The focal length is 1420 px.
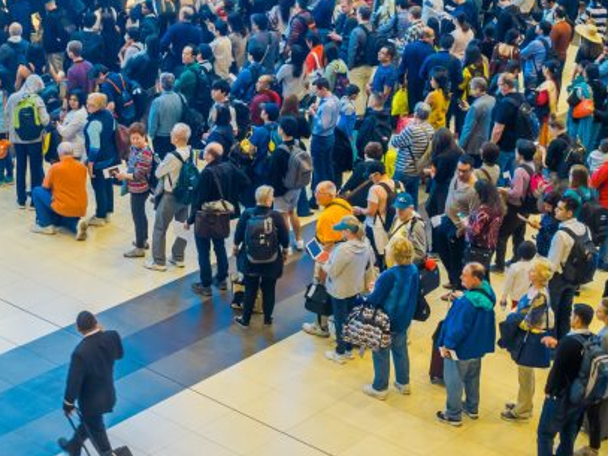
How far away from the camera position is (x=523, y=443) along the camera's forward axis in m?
10.9

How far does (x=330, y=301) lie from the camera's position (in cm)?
1199

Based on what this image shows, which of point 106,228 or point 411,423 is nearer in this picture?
point 411,423

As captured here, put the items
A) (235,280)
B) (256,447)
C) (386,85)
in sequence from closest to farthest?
1. (256,447)
2. (235,280)
3. (386,85)

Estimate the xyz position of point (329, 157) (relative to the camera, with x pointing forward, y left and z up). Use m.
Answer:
(14.56, -0.26, 0.72)

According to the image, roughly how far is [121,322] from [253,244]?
1449 millimetres

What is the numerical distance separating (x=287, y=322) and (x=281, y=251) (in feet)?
2.75

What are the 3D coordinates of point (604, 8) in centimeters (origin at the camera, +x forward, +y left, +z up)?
(2025, -420, 309)

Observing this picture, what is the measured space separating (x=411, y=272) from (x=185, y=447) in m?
2.14

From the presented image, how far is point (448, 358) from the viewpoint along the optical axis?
10.7 m

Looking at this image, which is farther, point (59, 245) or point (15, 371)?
point (59, 245)

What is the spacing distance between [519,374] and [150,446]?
2934 millimetres

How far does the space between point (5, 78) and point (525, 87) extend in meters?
5.92

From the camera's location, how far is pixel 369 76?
18.9 meters

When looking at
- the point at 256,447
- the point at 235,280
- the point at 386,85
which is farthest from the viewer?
the point at 386,85

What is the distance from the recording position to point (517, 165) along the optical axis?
1318 centimetres

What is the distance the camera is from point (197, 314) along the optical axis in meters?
12.5

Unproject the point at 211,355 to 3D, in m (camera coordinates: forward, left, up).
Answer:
(11.83, 0.77, -1.05)

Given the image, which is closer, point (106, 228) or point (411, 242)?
point (411, 242)

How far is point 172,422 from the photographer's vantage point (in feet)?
35.4

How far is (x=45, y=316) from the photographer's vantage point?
12222 millimetres

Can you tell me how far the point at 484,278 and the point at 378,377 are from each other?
127cm

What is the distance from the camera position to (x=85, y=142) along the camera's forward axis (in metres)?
13.7
